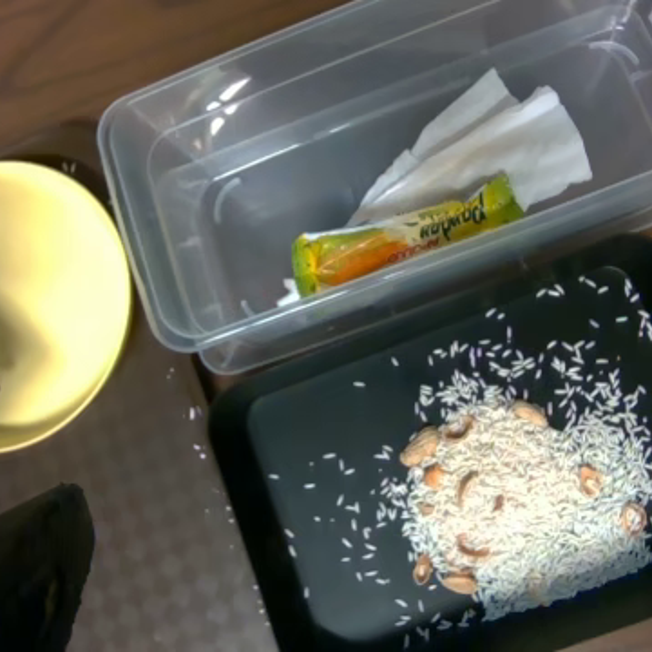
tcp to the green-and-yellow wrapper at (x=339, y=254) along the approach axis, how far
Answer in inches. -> 9.6in
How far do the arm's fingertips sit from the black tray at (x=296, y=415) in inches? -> 10.5in
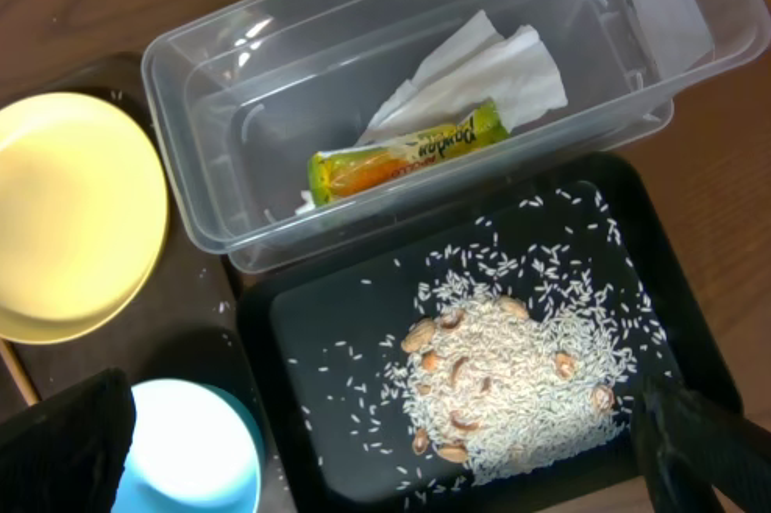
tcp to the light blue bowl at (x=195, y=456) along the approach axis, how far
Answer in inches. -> 7.1in
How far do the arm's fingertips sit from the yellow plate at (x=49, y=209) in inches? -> 15.3in
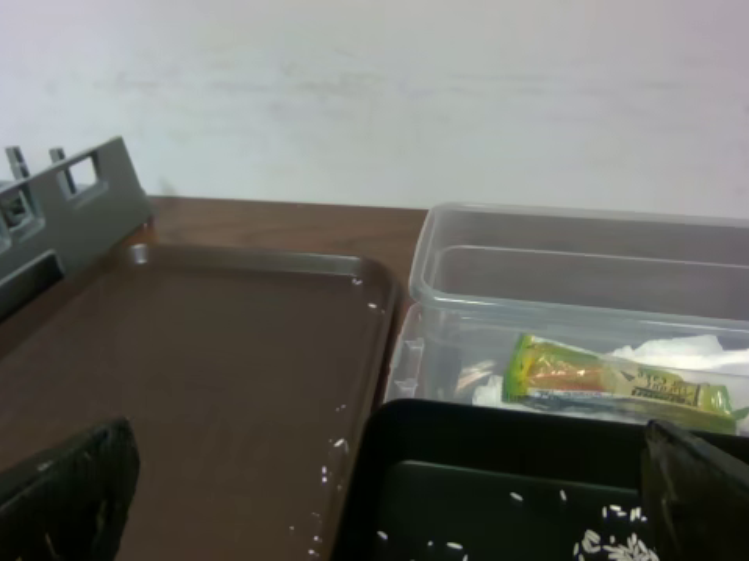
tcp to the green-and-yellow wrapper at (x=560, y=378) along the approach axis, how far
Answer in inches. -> 7.1in
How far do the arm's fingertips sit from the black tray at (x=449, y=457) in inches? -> 8.3in
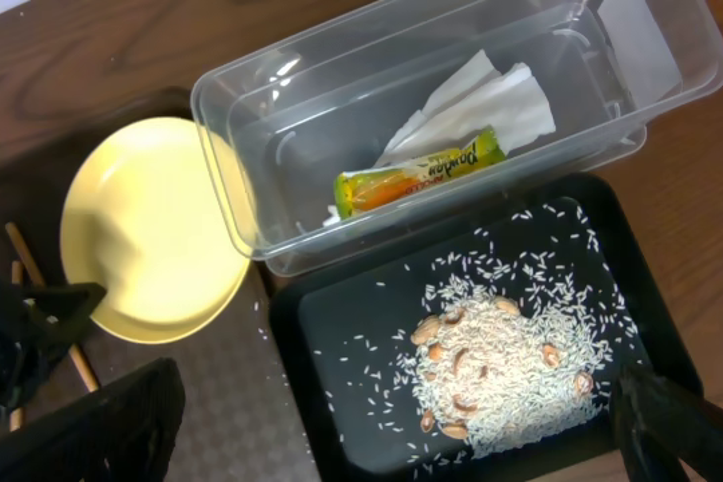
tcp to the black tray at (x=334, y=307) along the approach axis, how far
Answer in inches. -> 9.0in
